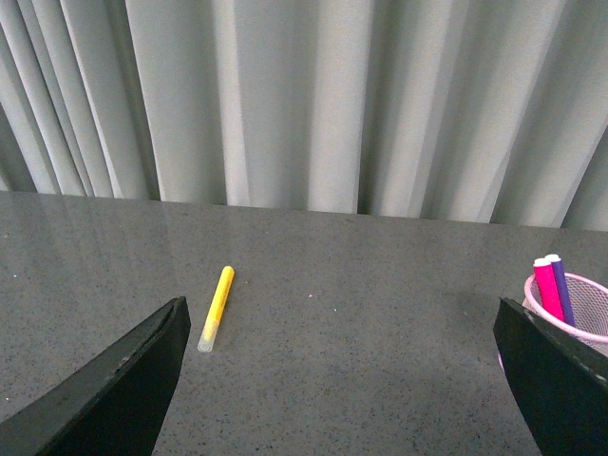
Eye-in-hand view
> Which is farther out, pixel (517, 156) or pixel (14, 58)? Answer in a sentence.
Pixel (517, 156) sits farther back.
> Depth order question: does pixel (272, 102) come after pixel (142, 438) going away from the camera?
Yes
> In this picture, how far from the camera is pixel (499, 166)? Tell me briefly.
Roughly 62 cm from the viewpoint.
